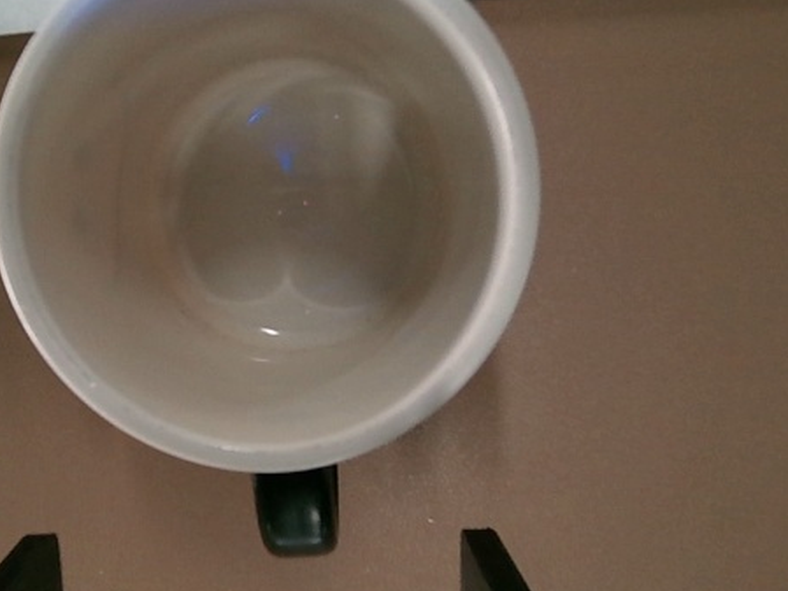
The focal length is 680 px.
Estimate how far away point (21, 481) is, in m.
0.211
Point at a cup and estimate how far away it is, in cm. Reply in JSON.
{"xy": [262, 169], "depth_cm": 19.7}
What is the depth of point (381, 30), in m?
0.147
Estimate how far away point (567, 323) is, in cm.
19.7
